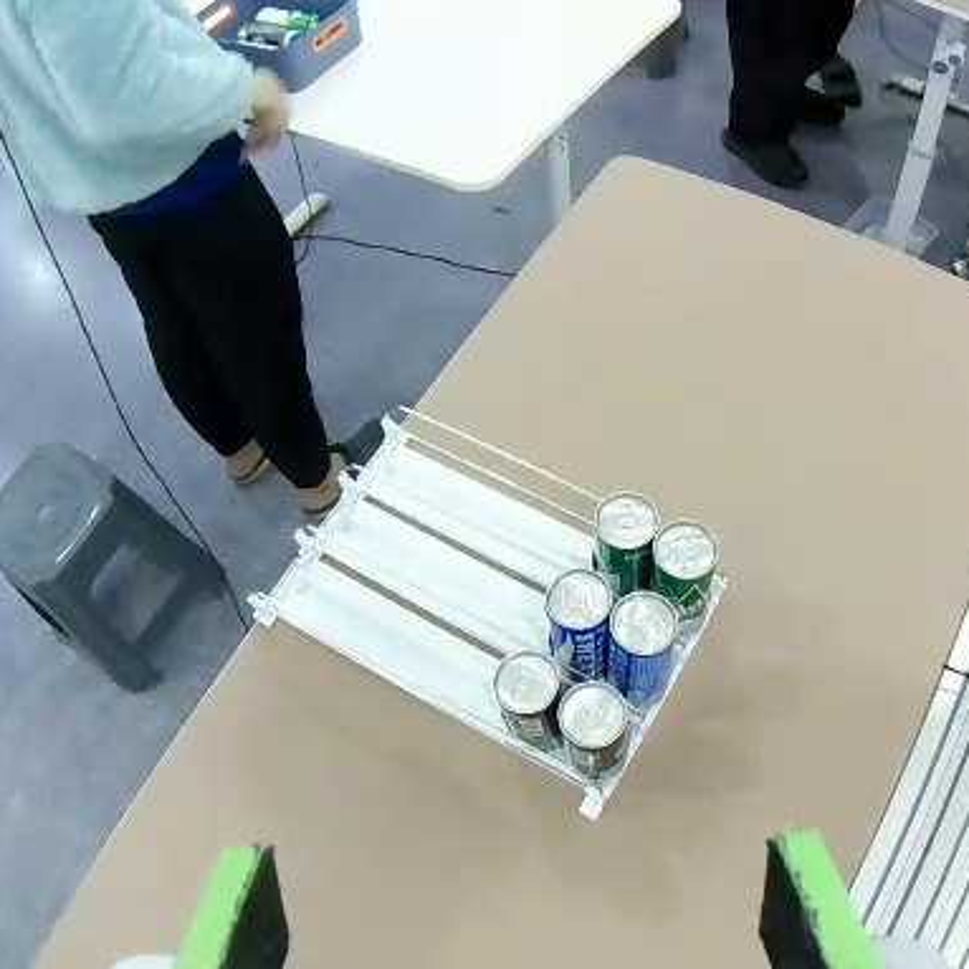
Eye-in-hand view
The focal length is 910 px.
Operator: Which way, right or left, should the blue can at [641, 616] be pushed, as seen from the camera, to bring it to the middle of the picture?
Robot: Left.
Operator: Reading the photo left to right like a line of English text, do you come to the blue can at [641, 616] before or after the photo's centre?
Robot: After.
